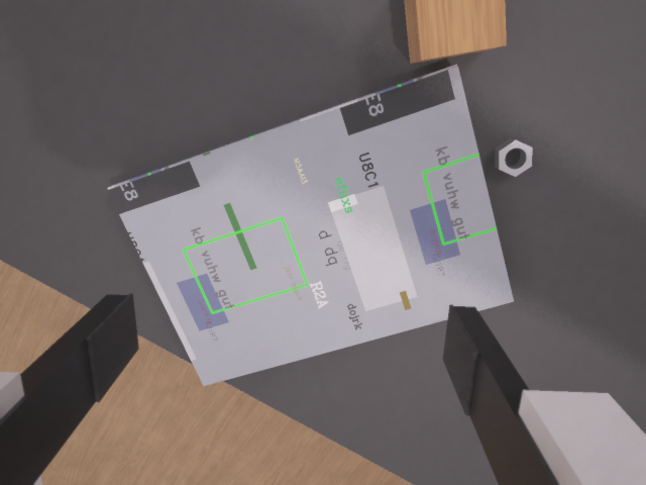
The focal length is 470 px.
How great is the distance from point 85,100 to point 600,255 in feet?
0.945

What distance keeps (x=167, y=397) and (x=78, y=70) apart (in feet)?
3.623

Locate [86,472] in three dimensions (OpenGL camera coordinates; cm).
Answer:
(-65.3, -63.4, -128.5)

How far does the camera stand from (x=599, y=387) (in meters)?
0.283

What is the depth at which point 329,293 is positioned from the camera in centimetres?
25.7

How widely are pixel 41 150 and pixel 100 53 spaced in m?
0.063

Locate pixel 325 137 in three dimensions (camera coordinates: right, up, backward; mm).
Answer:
(1, 52, -230)

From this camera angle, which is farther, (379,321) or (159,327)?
(159,327)

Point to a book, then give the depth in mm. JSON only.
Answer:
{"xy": [321, 230], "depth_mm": 245}

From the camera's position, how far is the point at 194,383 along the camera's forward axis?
117.4cm

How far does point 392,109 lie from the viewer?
0.735ft

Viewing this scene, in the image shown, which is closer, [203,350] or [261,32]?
[261,32]

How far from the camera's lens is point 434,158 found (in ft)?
0.756

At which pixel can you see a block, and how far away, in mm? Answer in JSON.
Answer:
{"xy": [453, 27], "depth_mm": 191}

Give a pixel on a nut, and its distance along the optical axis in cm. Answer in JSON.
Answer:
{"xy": [522, 162], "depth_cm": 23.7}

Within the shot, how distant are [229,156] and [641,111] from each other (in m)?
0.206

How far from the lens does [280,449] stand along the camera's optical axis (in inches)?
48.33

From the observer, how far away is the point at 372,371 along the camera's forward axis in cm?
28.7

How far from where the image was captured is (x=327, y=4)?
0.730 ft

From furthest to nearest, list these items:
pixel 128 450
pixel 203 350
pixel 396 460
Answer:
1. pixel 128 450
2. pixel 396 460
3. pixel 203 350
